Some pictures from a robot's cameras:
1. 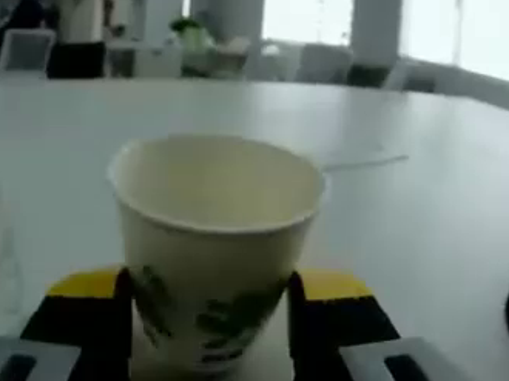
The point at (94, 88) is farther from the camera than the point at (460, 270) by 40.2 centimeters.
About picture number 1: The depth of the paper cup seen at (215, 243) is 7.3 centimeters.
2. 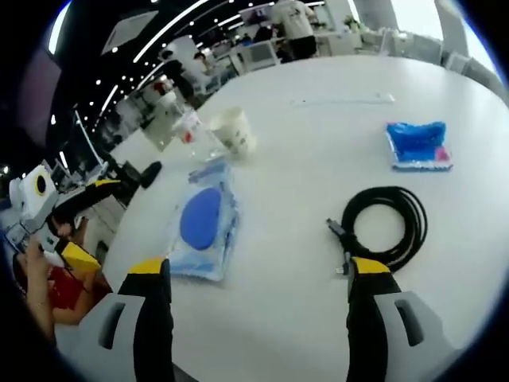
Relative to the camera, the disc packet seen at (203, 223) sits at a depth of 24.3 centimeters.
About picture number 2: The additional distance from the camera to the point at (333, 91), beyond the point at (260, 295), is 20.5 centimeters.
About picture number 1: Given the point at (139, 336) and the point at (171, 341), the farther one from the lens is the point at (139, 336).
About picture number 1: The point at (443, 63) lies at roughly 215.7 centimeters from the camera.
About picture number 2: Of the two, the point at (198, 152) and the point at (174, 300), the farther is the point at (198, 152).
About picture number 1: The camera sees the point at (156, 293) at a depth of 9.0 centimeters.
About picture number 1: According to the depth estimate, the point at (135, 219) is 7.5 centimeters from the camera.
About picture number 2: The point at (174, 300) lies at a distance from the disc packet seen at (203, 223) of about 13.3 centimeters.
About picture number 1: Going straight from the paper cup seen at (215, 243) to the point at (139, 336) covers 8.3 centimeters.
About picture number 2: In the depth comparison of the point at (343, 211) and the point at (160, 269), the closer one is the point at (160, 269).
